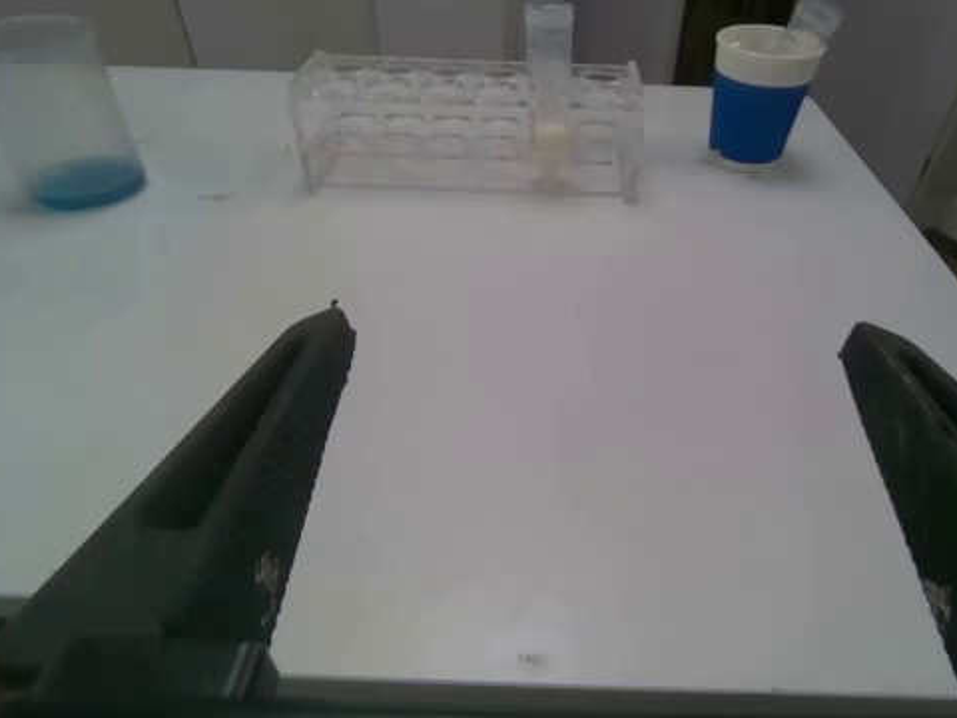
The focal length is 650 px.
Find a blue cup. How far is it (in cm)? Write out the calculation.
Position in the image: (762, 78)
Edge pixels: (715, 92), (802, 98)
Size in the image = sqrt((802 - 715)**2 + (98 - 92)**2) = 87 px
Actual size ~ 6.3 cm
Distance = focal length * actual size / size in the image = 650 * 6.3 / 87 = 47.1 cm
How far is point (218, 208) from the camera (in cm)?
44.5
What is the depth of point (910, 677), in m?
0.219
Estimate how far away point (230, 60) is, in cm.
132.8
